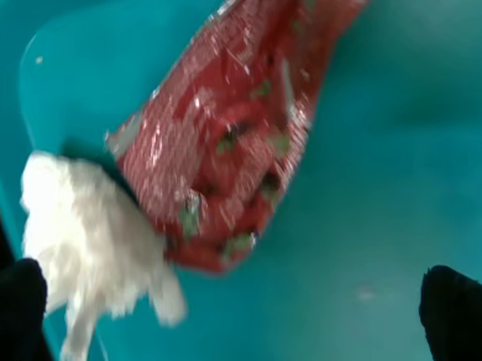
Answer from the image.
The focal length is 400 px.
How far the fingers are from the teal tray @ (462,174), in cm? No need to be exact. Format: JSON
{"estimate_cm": 9}

